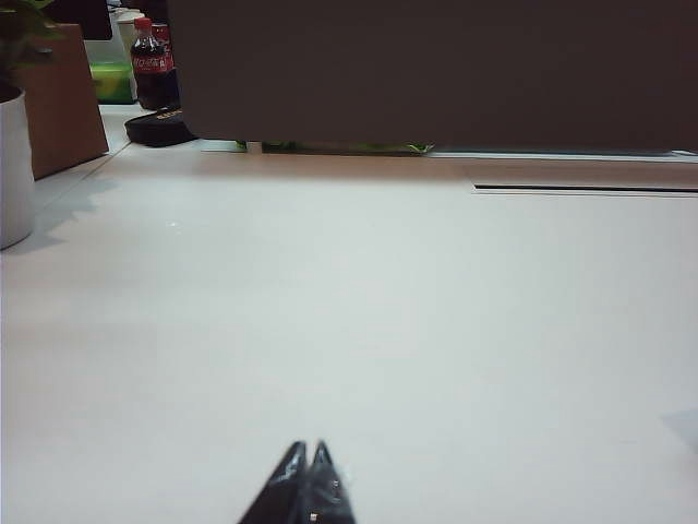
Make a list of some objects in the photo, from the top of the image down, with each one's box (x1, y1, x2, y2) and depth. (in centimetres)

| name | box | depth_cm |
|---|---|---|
| green potted plant | [0, 0, 58, 248] | 44.4 |
| black monitor | [169, 0, 698, 152] | 68.2 |
| white paper cup | [117, 9, 145, 57] | 95.4 |
| cola bottle | [131, 17, 179, 110] | 92.8 |
| red soda can | [153, 23, 173, 70] | 91.1 |
| brown cardboard box | [17, 24, 108, 179] | 63.7 |
| green plastic container | [91, 62, 135, 104] | 97.7 |
| white plant pot | [0, 90, 34, 249] | 45.6 |

